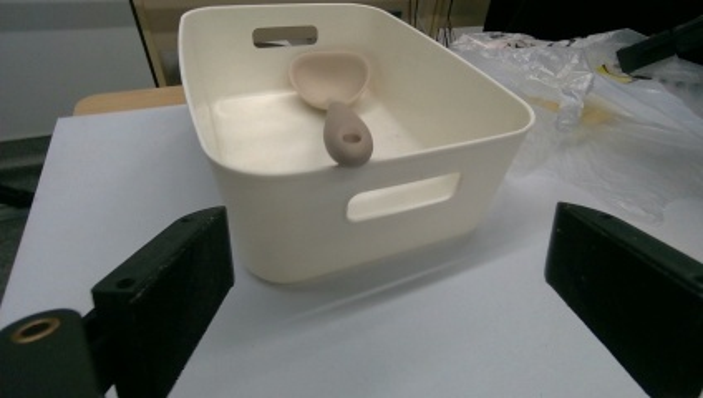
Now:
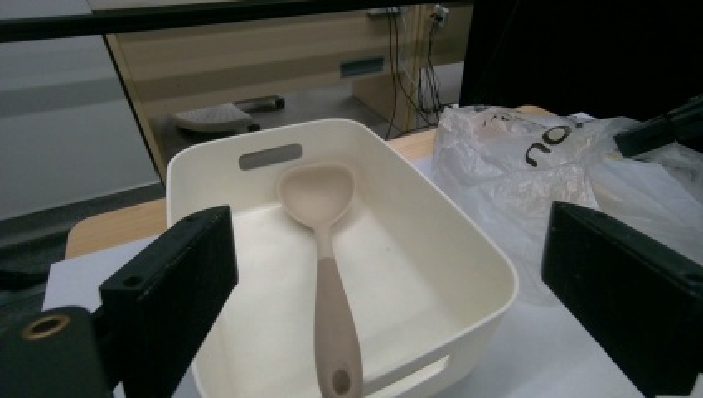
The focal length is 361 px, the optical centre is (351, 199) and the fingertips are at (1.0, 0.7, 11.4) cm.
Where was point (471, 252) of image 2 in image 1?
[485, 107]
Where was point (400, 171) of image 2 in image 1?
[418, 48]
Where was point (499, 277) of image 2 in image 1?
[513, 112]
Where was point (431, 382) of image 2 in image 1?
[437, 211]
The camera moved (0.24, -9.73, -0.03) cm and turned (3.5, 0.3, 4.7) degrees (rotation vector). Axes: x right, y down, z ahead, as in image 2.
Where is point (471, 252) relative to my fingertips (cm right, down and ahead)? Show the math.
Match in image 1: (485, 107)
Lens distortion: small
Corrected for the turn = (485, 107) rotated by (-3.5, -0.3, -4.7) degrees = (474, 120)
Disparity in y = 120 − 252 = -132 px
Pixels from centre = 120 − 199 = -79 px
Depth = (focal length × move down − pixels from centre × move ahead) ÷ disparity = (361 × (-9.73) − (-79) × (-0.03)) ÷ (-132) = (-3512.53 − 2.37) ÷ (-132) = -3514.9 ÷ (-132) = 26.6 cm
Right of the camera = (x − centre x) × depth ÷ focal length = (471 − 351) × 26.6 ÷ 361 = 8.8 cm
Down from the camera = (y − centre y) × depth ÷ focal length = (252 − 199) × 26.6 ÷ 361 = 3.9 cm
Offset = (right, down, depth) − fingertips = (8.8, 3.9, 26.6) − (1.0, 0.7, 11.4) = (7.8, 3.2, 15.2) cm
If I closed now, would that point be between the fingertips? no
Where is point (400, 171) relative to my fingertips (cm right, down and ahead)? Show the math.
Match in image 1: (418, 48)
Lens distortion: small
Corrected for the turn = (418, 48) rotated by (-3.5, -0.3, -4.7) degrees = (403, 69)
Disparity in y = 69 − 171 = -102 px
Pixels from centre = 69 − 199 = -130 px
Depth = (focal length × move down − pixels from centre × move ahead) ÷ disparity = (361 × (-9.73) − (-130) × (-0.03)) ÷ (-102) = (-3512.53 − 3.9) ÷ (-102) = -3516.43 ÷ (-102) = 34.5 cm
Right of the camera = (x − centre x) × depth ÷ focal length = (400 − 351) × 34.5 ÷ 361 = 4.7 cm
Down from the camera = (y − centre y) × depth ÷ focal length = (171 − 199) × 34.5 ÷ 361 = -2.7 cm
Offset = (right, down, depth) − fingertips = (4.7, -2.7, 34.5) − (1.0, 0.7, 11.4) = (3.7, -3.4, 23.1) cm
If I closed now, would that point be between the fingertips? no
